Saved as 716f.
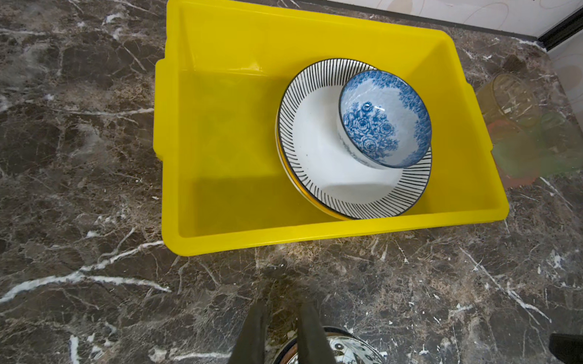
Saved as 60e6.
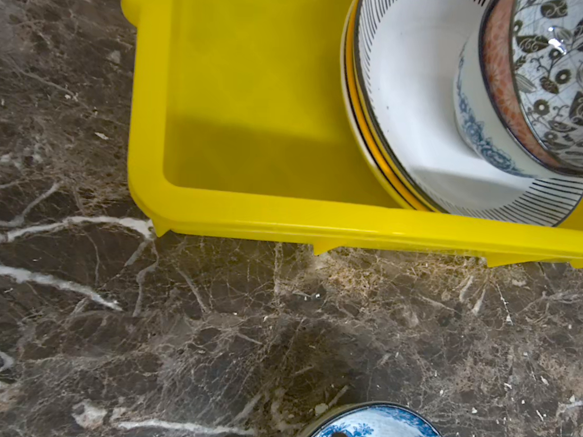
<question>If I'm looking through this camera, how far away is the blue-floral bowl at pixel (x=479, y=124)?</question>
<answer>22.3 cm</answer>
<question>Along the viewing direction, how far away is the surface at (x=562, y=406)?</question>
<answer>29.9 cm</answer>
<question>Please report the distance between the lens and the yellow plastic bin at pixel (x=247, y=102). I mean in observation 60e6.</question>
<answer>25.0 cm</answer>
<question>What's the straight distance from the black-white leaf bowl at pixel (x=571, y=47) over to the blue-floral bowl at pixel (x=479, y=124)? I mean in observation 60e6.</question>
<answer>9.5 cm</answer>
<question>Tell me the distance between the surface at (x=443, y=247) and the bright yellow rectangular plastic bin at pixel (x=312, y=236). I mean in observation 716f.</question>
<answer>25.9 cm</answer>
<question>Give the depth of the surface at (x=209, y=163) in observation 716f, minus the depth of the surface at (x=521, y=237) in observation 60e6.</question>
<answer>12.0 cm</answer>
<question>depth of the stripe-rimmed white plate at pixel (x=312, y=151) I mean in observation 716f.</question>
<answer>31.7 cm</answer>
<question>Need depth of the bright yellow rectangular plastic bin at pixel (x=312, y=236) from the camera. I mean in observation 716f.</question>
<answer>21.7 cm</answer>
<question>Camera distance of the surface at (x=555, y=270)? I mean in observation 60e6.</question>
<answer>32.7 cm</answer>
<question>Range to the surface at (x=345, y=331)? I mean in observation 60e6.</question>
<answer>24.6 cm</answer>
